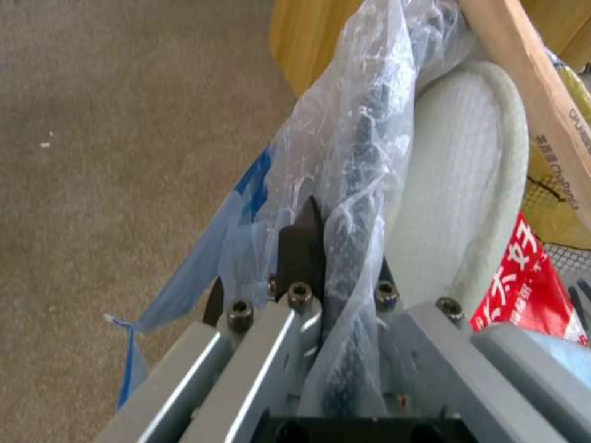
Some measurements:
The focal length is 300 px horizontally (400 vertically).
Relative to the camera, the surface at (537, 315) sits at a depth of 17.4 cm.
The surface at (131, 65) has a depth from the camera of 59.8 cm.
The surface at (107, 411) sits 34.1 cm from the camera.
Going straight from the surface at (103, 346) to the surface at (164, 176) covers 22.2 cm.
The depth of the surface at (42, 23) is 58.3 cm.
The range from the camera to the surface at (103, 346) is 36.9 cm.
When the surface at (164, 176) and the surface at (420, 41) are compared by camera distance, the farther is the surface at (164, 176).
